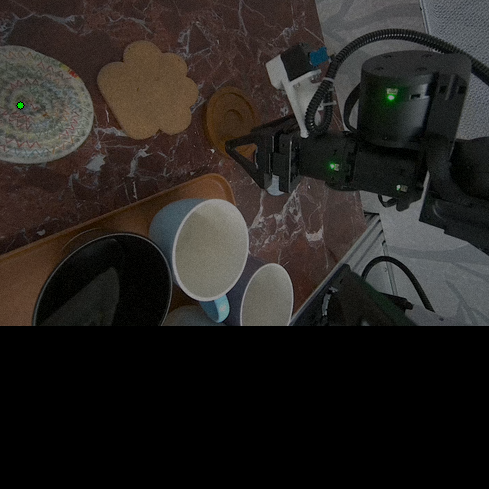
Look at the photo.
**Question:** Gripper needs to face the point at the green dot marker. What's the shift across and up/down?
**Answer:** Left 7.6 inches, up 1.1 inches

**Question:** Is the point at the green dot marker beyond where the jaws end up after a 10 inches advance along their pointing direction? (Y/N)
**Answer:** N

